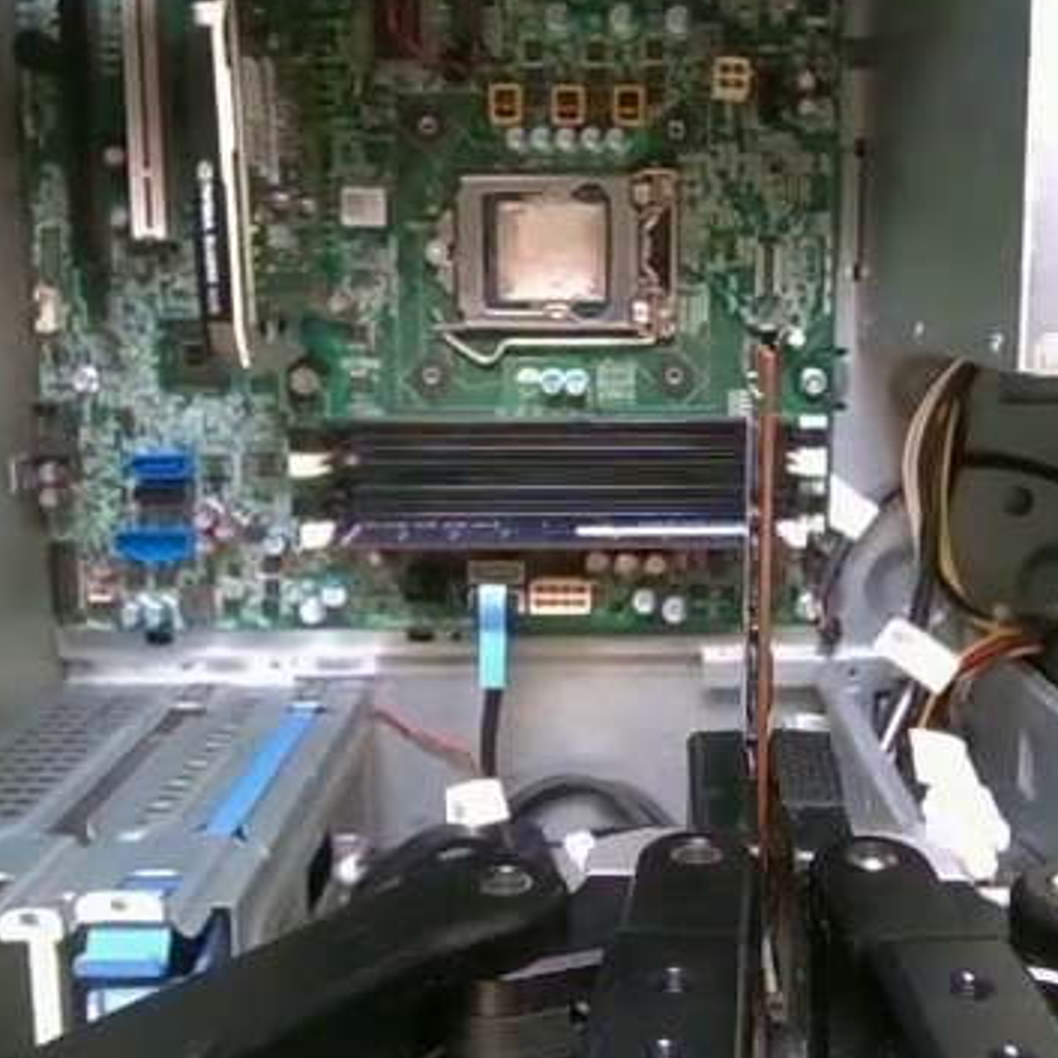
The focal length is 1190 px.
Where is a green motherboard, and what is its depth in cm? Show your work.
Position in the image: (531, 133)
Edge pixels: (30, 221), (833, 216)
Span in the image = √((833 − 30)² + (221 − 216)²) = 803 px
Physical span ≈ 24.3 cm
Distance = focal length × physical span ÷ span in the image = 1190 × 24.3 ÷ 803 = 36.0 cm
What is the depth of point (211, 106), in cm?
28.6
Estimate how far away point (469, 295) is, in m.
0.359
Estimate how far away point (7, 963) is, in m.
0.242
